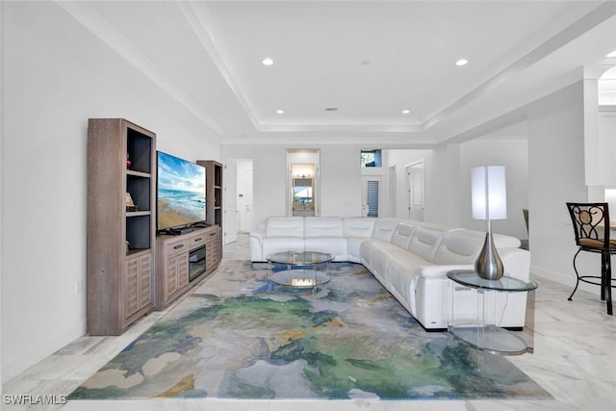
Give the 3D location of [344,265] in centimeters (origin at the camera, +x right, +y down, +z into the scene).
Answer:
(64, 106, 503)

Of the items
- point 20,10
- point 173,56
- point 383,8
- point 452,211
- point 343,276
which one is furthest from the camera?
point 452,211

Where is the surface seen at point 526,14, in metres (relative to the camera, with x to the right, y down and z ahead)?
(2.04, -1.79, 2.65)

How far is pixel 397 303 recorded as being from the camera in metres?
3.15

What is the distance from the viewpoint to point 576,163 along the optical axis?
358 cm

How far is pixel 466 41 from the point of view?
3121 millimetres

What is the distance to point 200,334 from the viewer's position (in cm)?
246

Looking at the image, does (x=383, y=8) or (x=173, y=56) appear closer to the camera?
(x=383, y=8)

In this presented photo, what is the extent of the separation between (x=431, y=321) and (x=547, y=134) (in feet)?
11.4

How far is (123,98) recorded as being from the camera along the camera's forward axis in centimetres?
304

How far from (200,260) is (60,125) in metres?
2.39

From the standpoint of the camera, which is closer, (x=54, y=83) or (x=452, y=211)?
(x=54, y=83)

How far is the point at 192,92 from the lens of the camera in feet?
13.5

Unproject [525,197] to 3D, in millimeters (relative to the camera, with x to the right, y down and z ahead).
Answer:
(5884, -209, 7664)

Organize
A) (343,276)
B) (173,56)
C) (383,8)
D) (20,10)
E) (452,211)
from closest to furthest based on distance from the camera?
(20,10), (383,8), (173,56), (343,276), (452,211)

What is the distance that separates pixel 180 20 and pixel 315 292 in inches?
123

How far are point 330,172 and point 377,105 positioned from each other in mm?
2391

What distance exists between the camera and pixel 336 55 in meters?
3.39

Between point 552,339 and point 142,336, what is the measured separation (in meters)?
3.46

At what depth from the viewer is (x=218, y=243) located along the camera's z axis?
16.5ft

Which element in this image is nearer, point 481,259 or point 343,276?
point 481,259

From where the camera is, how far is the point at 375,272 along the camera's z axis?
3.99 metres

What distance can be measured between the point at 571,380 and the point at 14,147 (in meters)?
3.97
